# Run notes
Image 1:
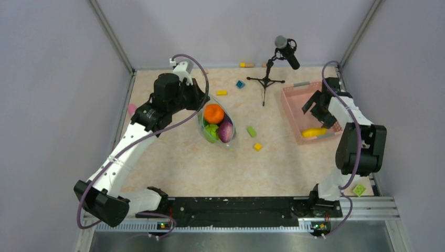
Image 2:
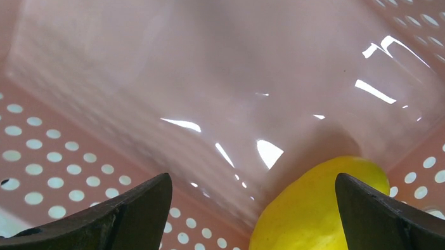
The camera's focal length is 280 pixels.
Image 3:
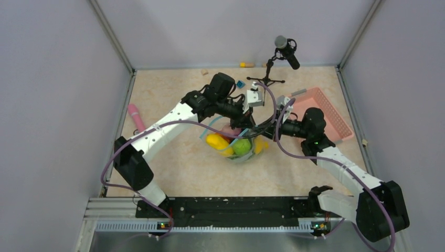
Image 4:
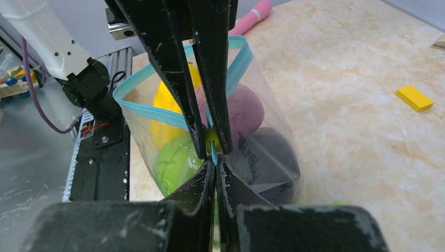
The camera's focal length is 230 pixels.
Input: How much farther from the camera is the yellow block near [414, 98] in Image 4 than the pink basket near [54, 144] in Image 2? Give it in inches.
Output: 7.4 inches
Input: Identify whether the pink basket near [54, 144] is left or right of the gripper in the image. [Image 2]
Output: left
